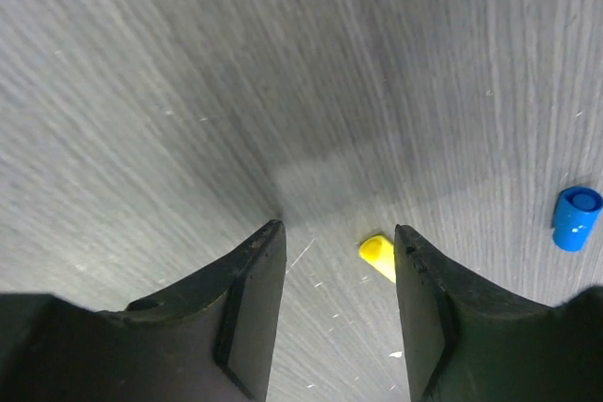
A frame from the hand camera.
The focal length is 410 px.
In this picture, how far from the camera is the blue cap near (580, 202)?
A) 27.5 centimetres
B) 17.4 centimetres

B

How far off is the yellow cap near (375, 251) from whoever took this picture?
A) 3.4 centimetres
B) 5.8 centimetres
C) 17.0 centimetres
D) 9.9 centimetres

C

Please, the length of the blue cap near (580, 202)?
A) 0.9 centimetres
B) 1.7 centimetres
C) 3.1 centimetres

C

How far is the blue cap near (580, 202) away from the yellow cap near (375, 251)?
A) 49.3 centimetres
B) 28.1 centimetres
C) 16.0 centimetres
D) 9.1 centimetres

D

